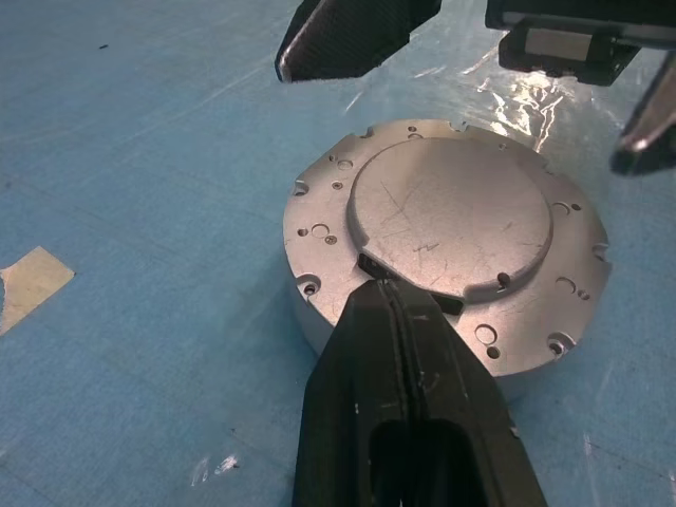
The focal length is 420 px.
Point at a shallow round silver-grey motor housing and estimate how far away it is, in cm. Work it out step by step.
Position in the image: (458, 211)
Edges: (284, 217), (606, 281)
Size in pixels = √((606 - 284)² + (281 - 217)²) = 328 px
Physical size ≈ 8.8 cm
Depth = focal length × physical size / size in pixels = 420 × 8.8 / 328 = 11.3 cm
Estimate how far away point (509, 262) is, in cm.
10.3
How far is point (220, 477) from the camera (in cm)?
10.9
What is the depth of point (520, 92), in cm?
25.2
